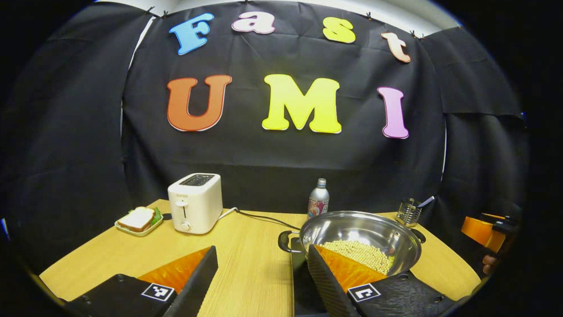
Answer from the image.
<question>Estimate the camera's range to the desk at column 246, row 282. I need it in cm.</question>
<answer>Its depth is about 27.8 cm.</answer>
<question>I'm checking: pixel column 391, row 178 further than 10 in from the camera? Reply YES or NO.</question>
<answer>YES</answer>
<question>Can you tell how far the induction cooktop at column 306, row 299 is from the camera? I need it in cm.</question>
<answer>Around 21.0 cm.</answer>
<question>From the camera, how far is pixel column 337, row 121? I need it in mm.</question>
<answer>I'd estimate 780 mm.</answer>
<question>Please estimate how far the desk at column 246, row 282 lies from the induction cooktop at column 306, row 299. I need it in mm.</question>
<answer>The distance is about 134 mm.</answer>
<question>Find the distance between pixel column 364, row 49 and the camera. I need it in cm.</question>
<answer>Approximately 77.2 cm.</answer>
